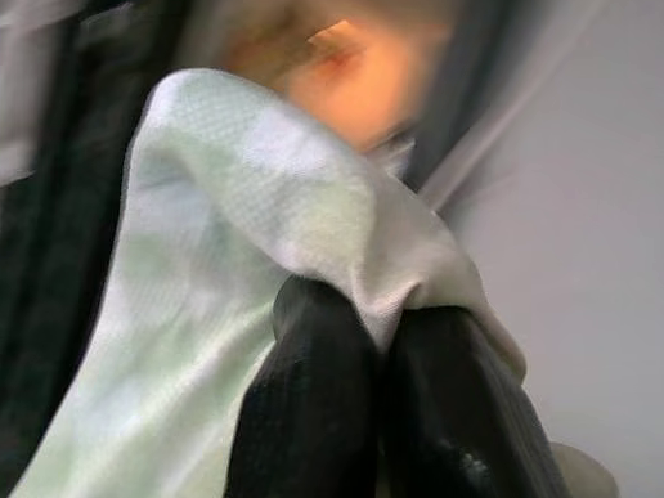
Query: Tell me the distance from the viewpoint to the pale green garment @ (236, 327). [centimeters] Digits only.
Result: 10.3
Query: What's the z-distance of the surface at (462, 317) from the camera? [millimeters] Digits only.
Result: 68
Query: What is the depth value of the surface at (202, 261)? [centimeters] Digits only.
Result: 10.7
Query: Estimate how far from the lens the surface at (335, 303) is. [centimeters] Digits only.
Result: 6.8
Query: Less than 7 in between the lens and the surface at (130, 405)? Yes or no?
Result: yes
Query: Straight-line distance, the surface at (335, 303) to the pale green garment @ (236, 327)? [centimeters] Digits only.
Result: 4.0
